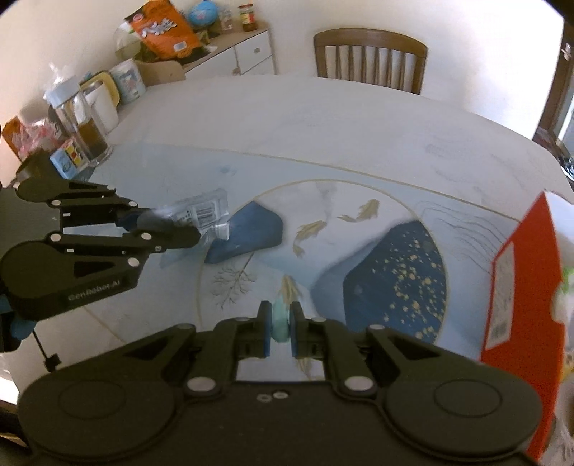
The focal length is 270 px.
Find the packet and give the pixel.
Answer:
[203, 215]

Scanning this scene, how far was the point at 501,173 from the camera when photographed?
0.29m

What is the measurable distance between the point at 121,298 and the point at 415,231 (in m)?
0.33

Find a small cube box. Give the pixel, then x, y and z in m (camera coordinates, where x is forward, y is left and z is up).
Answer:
(68,163), at (0.418, 0.455, 0.174)

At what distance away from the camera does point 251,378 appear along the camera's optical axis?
0.20 meters

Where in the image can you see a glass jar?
[83,122]

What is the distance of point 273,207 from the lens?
0.30 metres

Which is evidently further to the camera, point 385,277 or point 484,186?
point 484,186

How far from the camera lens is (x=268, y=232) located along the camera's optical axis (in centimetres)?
28.4

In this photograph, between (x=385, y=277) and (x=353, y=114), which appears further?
(x=353, y=114)

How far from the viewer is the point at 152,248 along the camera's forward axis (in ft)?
0.52

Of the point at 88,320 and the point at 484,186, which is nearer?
the point at 88,320

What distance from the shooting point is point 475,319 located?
0.644 feet

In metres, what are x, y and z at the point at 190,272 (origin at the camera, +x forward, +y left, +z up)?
(0.266, 0.094, -0.029)

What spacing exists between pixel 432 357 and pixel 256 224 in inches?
9.73

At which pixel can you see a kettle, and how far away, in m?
(102, 99), 0.458 m

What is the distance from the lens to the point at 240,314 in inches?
9.21

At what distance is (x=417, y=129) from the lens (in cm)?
36.3

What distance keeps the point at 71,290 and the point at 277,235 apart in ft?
0.68

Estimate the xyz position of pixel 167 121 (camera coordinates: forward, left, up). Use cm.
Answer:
(48.2, 23.8, 25.8)

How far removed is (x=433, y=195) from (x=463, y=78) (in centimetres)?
97.1
